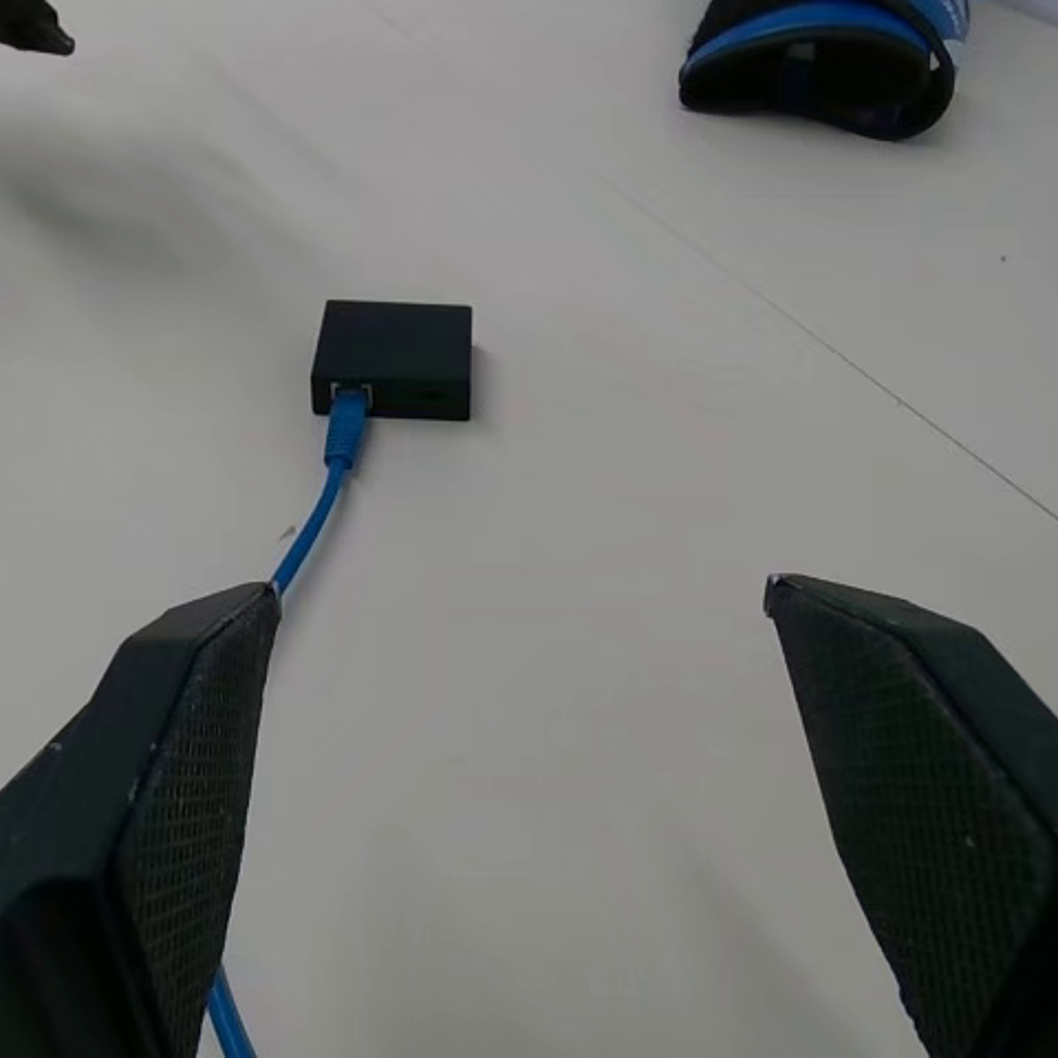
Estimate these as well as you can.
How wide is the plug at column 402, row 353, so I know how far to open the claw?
I'd estimate 5.1 centimetres.
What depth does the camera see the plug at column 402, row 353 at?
29.1 centimetres from the camera.
